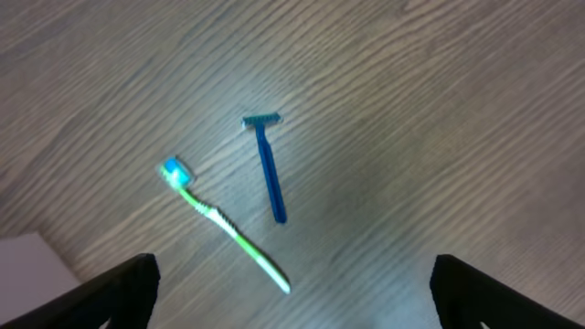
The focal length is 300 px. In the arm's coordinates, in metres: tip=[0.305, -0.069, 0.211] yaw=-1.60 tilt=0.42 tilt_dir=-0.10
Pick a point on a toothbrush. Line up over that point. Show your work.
Toothbrush: at (177, 176)
Spot straight below the gripper: (283, 194)
Gap right in the picture ~ -0.109 m
Gap up in the picture ~ 0.019 m
Picture right, in the arm's axes = (cos(yaw), sin(yaw)) = (cos(-1.60), sin(-1.60)) = (-0.029, -1.000)
Picture up, in the arm's axes = (-sin(yaw), cos(yaw)) = (1.000, -0.029)
Move = gap right * picture right + gap up * picture up = -0.109 * (-0.029, -1.000) + 0.019 * (1.000, -0.029) = (0.022, 0.108) m
New position = tip + move = (0.305, -0.069) + (0.022, 0.108) = (0.327, 0.039) m
Length of the move = sqrt(0.022**2 + 0.108**2) = 0.110 m
Already lined up (within 0.02 m)? 0.110 >= 0.02, so no
